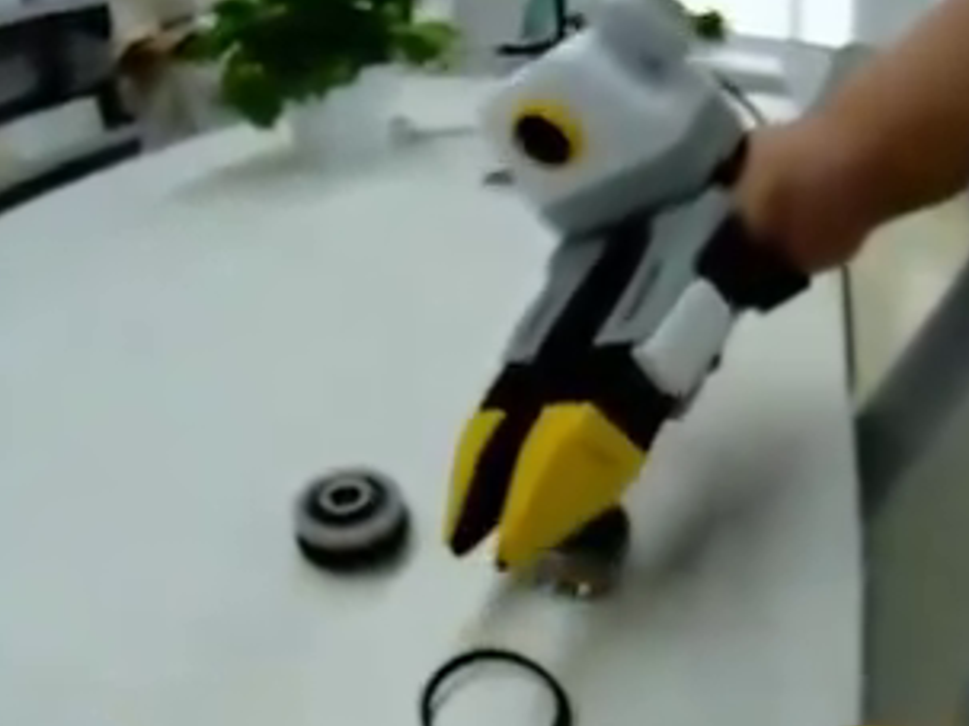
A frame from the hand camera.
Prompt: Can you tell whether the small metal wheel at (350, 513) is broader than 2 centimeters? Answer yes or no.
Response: Yes.

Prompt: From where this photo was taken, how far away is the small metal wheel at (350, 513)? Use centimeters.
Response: Around 24.3 centimeters.

